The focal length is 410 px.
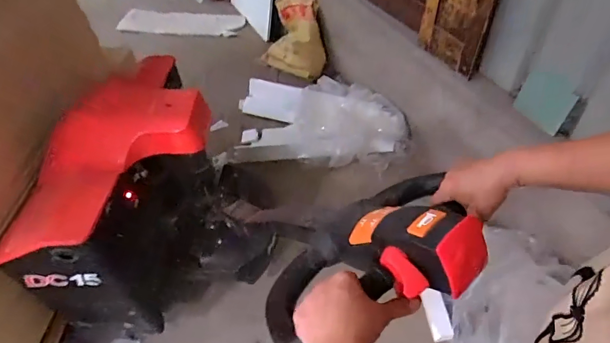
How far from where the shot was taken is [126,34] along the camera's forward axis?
8.217 ft

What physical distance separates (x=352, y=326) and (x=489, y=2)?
4.118 ft

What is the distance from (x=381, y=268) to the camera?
45.0cm

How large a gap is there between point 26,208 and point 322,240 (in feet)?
2.555

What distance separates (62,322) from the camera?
1206 mm

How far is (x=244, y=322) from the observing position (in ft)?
4.583

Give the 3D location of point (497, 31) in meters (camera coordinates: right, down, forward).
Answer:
(0.655, -0.477, 1.302)

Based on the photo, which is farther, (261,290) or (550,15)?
(261,290)

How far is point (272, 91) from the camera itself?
1961mm

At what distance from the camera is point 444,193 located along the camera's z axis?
18.99 inches

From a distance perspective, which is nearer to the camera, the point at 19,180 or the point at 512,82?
the point at 19,180

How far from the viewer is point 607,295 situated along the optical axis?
0.695ft

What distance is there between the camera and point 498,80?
141.6cm

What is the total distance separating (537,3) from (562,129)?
1.318 ft

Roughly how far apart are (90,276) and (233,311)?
0.544m

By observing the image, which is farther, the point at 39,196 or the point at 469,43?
the point at 469,43

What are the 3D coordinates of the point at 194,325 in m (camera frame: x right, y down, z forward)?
(-0.350, 0.508, 1.396)

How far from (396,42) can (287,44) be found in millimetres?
765

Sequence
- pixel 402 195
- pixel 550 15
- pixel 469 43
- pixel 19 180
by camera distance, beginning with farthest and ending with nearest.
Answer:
1. pixel 469 43
2. pixel 550 15
3. pixel 19 180
4. pixel 402 195

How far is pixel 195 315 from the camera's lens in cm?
141.5

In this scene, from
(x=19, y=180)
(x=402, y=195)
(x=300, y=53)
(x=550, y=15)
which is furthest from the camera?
(x=300, y=53)

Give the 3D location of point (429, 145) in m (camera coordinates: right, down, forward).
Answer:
(0.558, -0.117, 1.736)

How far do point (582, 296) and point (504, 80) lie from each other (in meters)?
1.356
